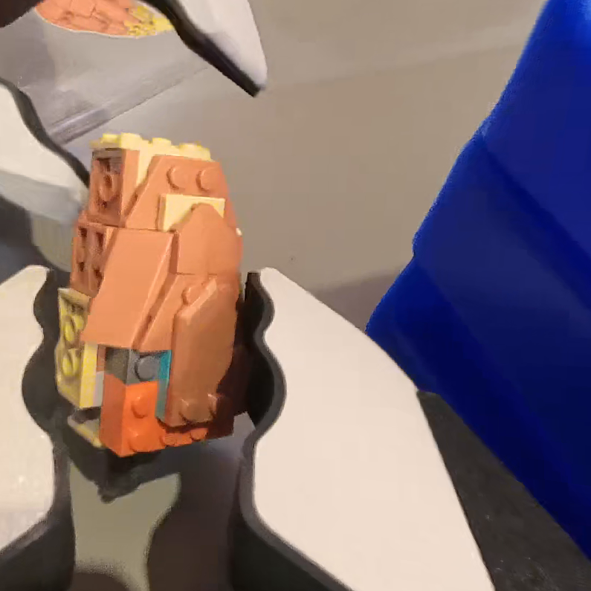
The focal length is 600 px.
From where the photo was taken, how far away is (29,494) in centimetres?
6.9

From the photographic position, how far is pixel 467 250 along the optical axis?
11.9 centimetres

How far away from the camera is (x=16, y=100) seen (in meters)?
0.131

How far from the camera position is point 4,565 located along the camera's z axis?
0.197 ft

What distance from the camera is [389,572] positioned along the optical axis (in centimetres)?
7.0

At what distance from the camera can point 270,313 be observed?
0.375 feet

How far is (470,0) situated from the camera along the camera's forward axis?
1.173 ft

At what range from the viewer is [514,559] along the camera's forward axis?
0.249 feet

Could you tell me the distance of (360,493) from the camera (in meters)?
0.079
